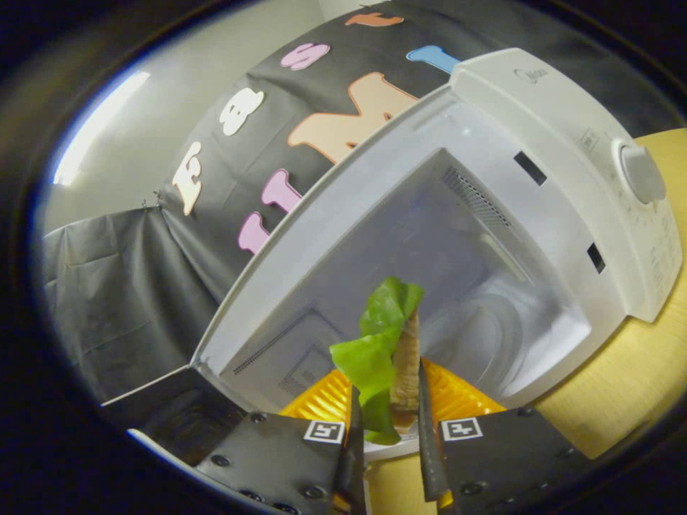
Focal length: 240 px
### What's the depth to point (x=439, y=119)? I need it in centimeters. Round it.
9

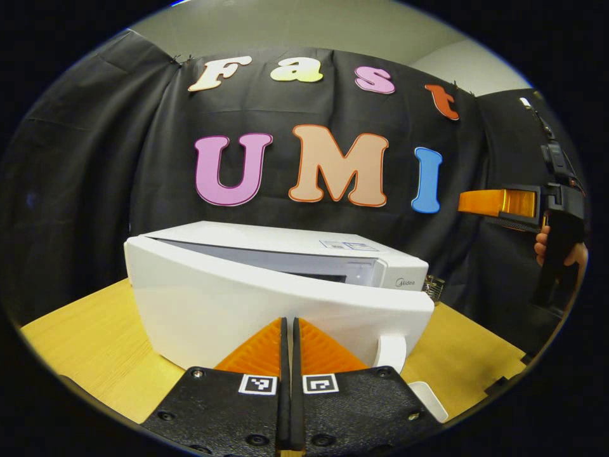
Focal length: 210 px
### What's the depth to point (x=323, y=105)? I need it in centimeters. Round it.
63

